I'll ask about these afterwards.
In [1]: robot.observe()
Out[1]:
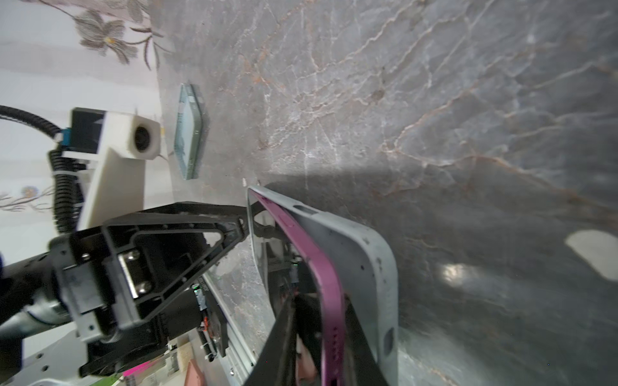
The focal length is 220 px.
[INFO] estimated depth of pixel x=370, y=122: 10.3 centimeters
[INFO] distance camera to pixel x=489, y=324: 7.8 centimeters
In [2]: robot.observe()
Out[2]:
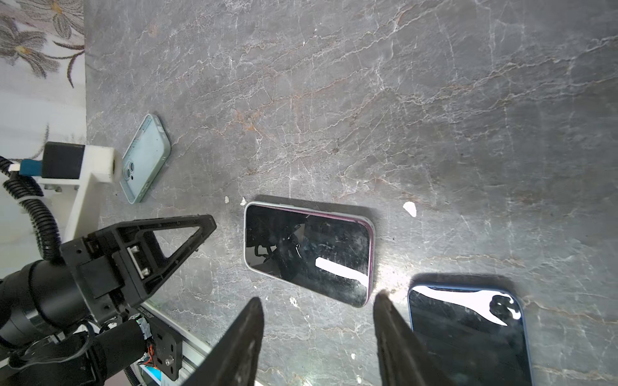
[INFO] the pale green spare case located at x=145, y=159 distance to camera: 37.1 centimeters
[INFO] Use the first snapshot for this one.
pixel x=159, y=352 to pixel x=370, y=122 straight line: 43.5 centimeters
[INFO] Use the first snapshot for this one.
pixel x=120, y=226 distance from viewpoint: 13.9 centimeters
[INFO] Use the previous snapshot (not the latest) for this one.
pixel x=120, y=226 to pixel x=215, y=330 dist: 29.7 centimeters
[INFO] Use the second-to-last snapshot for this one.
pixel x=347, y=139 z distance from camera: 11.5 centimeters
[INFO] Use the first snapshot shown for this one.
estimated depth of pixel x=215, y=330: 35.7 centimeters
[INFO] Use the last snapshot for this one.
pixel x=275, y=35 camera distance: 23.6 centimeters
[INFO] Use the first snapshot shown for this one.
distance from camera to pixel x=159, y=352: 32.9 centimeters
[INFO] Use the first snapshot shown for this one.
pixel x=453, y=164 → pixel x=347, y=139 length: 5.1 centimeters
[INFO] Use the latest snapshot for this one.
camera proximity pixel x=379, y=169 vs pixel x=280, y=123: pixel x=379, y=169
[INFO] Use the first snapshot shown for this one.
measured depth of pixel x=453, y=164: 8.0 centimeters
